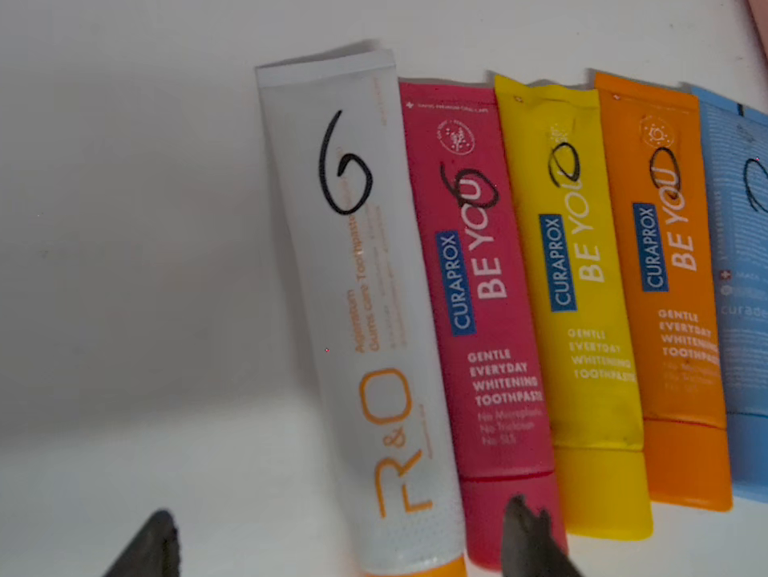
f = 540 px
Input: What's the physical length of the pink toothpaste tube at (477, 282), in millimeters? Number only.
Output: 133
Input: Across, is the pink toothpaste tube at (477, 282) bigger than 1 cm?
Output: yep
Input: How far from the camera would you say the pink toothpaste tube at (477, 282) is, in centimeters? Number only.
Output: 17.0
